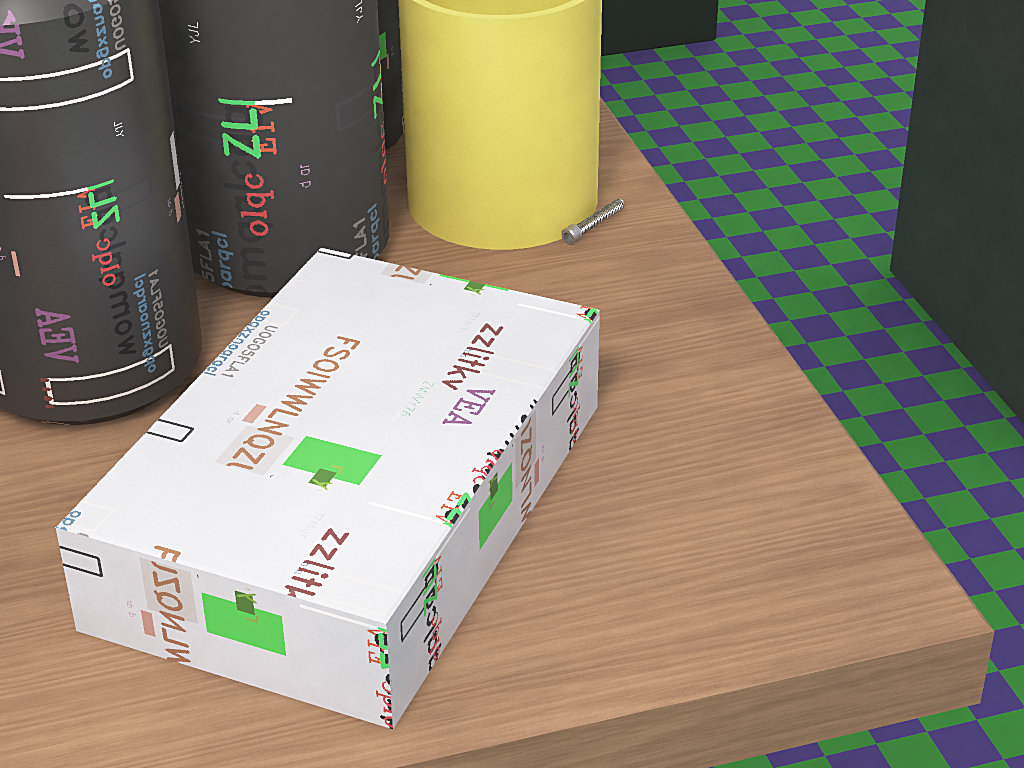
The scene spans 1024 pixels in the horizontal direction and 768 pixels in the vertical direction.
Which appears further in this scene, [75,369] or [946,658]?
[75,369]

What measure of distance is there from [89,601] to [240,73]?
0.556 feet

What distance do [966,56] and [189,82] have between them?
1.64 metres

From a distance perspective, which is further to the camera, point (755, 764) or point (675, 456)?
point (755, 764)

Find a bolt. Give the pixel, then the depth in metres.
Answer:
(590,222), 0.624 metres

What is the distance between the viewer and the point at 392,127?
0.66 metres

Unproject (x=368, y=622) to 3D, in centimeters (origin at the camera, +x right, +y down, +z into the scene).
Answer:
(-3.3, 5.5, 42.2)

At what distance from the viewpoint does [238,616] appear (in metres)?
0.44

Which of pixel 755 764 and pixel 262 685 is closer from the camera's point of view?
pixel 262 685

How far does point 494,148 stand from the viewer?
0.59 metres

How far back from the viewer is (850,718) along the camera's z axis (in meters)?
0.47

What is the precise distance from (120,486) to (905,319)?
1882mm

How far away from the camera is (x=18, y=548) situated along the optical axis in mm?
496

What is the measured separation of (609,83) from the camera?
276.6 cm

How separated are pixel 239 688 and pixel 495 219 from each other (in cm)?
21.4

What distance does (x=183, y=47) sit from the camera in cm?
54.4

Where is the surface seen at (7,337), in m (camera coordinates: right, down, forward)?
(-0.142, -0.013, 0.518)

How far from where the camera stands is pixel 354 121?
0.57 m
